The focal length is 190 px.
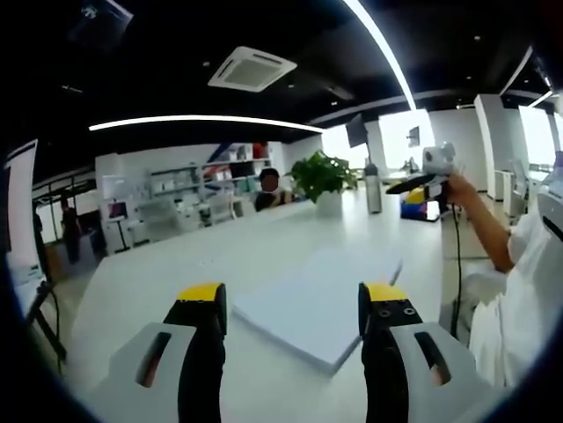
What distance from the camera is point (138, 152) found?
11.593 ft

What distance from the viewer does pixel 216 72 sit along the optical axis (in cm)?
185.3

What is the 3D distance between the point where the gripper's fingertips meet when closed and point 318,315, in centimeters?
19.1

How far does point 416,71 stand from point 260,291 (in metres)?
4.728

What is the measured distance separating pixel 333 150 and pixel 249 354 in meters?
6.227

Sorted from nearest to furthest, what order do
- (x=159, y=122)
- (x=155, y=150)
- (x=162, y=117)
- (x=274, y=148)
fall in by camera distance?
(x=162, y=117) < (x=159, y=122) < (x=155, y=150) < (x=274, y=148)

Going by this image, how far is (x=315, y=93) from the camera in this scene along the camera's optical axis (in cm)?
381.9

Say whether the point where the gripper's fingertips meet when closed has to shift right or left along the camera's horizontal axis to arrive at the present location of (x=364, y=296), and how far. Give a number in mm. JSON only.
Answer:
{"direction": "right", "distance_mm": 45}

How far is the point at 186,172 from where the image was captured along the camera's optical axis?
14.991ft

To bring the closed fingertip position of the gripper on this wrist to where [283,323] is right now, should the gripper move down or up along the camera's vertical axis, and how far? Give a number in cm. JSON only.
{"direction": "down", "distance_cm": 13.1}

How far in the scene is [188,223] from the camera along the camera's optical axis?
2.397m

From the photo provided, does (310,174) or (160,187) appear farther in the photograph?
(160,187)

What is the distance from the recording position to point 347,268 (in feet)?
1.305

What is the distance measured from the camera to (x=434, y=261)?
31.8 centimetres

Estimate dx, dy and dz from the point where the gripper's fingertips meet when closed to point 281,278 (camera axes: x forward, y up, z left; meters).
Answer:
(0.278, -0.111, 0.016)

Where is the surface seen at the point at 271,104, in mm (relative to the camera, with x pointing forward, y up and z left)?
(4055, 2495, 455)

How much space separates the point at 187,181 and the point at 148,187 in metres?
1.173

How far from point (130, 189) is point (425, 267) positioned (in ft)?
17.501

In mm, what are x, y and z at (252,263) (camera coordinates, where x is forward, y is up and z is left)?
(517, -163, 108)

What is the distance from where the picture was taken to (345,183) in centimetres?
91.3

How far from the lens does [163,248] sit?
0.778m

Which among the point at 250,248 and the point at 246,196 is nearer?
the point at 250,248

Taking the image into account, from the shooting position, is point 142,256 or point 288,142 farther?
point 288,142

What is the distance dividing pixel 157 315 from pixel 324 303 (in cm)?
34.2

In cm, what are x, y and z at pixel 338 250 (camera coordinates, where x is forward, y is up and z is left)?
(50.8, -12.4, -13.7)

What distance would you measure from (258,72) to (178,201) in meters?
3.787

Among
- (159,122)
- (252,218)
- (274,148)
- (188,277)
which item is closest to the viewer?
(188,277)
